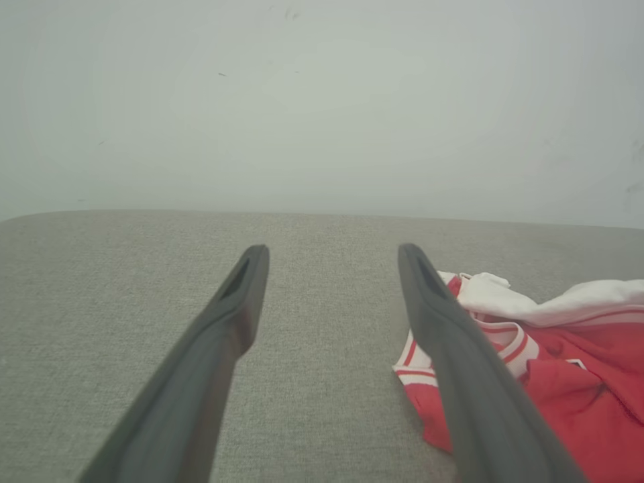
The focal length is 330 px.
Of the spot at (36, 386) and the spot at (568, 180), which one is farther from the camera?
The spot at (568, 180).
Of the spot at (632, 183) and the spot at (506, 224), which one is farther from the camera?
The spot at (632, 183).
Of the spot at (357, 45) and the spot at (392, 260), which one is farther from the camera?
The spot at (357, 45).
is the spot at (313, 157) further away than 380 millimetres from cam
Yes.
